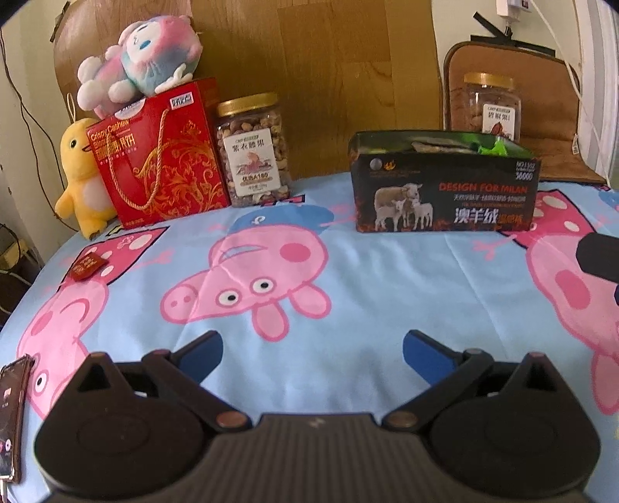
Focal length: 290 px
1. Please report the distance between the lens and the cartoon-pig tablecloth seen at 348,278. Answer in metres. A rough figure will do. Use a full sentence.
The cartoon-pig tablecloth seen at 348,278 is at a depth of 0.23m.
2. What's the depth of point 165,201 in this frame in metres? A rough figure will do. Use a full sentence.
The estimated depth of point 165,201 from the camera is 0.39m.
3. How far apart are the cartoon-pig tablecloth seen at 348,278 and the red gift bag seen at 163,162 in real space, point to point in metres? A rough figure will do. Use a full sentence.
The estimated distance from the red gift bag seen at 163,162 to the cartoon-pig tablecloth seen at 348,278 is 0.31m.
